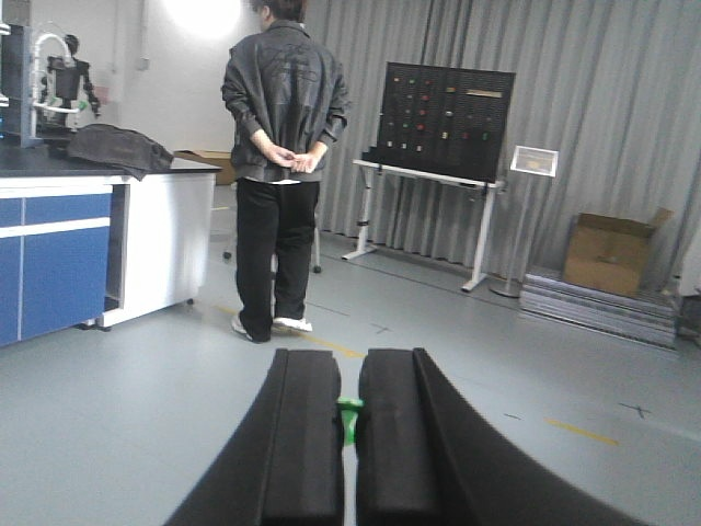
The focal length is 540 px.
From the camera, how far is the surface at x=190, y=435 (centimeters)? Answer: 175.6 centimeters
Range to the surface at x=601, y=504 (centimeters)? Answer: 6.9 centimeters
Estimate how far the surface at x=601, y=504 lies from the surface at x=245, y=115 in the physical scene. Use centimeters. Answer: 232.2 centimeters
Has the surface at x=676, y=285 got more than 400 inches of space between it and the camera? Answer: No
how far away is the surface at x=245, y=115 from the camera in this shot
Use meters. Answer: 2.269 meters
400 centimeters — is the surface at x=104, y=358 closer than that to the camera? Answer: Yes
